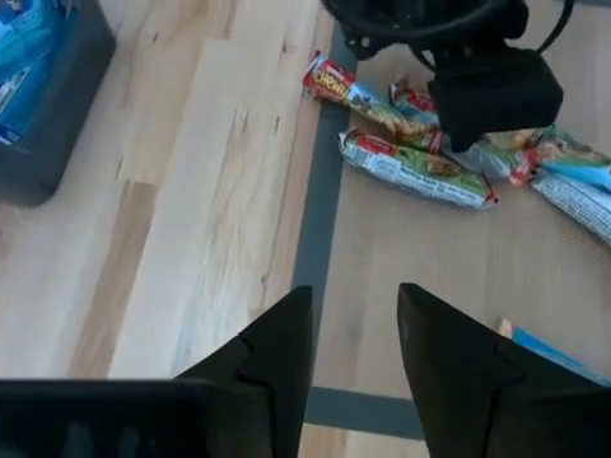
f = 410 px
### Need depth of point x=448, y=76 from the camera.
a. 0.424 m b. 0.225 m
b

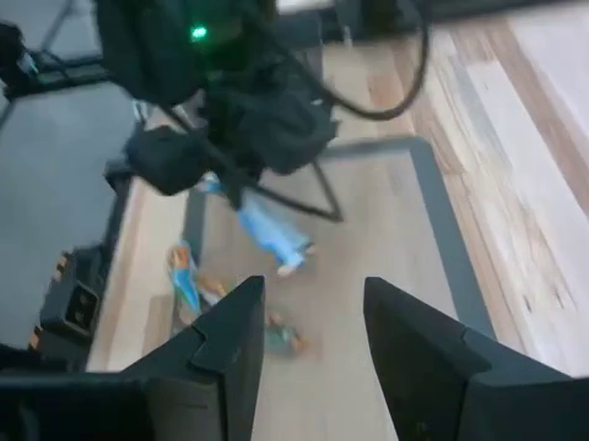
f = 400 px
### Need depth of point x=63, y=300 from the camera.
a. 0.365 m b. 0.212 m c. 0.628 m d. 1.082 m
a

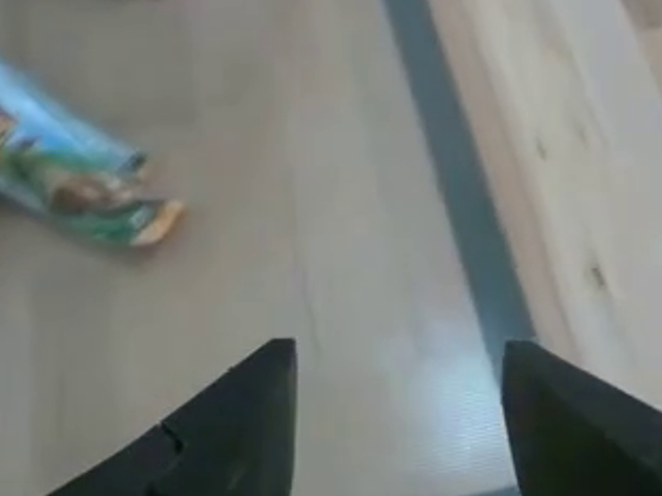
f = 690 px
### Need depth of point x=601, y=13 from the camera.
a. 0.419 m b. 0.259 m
a

